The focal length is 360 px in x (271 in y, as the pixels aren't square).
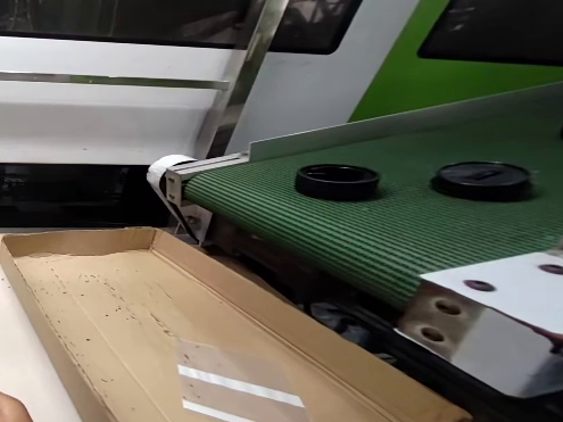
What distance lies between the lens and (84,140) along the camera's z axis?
665 mm

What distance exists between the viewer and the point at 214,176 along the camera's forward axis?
628mm

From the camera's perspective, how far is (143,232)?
72.9cm

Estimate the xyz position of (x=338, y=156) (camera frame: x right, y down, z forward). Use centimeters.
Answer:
(7.7, -10.3, 70.2)

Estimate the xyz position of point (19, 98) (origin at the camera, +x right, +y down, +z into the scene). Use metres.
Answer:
(-0.355, -0.256, 0.524)

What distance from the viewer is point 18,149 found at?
0.590 m

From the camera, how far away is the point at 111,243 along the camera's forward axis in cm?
68.4

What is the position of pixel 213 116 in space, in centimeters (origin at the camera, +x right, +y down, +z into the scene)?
(-8.4, -23.6, 79.3)

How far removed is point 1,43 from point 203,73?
384 mm

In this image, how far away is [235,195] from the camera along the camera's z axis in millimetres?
583

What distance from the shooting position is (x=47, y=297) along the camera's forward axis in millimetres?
494

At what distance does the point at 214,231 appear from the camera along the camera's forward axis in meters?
0.772

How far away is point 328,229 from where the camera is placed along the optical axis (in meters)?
0.513
